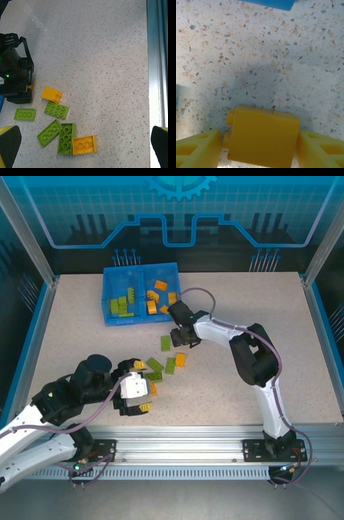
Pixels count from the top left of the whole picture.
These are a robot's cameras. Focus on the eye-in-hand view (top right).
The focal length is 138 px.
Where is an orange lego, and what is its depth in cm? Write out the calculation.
Position in the image: (263, 134)
Endpoints: (231, 131), (296, 143)
Span in pixels = sqrt((296 - 231)**2 + (143 - 131)**2) = 66 px
Physical span ~ 3.8 cm
Distance = focal length * physical span / span in pixels = 138 * 3.8 / 66 = 7.9 cm
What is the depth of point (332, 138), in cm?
7.4
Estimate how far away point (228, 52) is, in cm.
9.2
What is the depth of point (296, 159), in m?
0.095
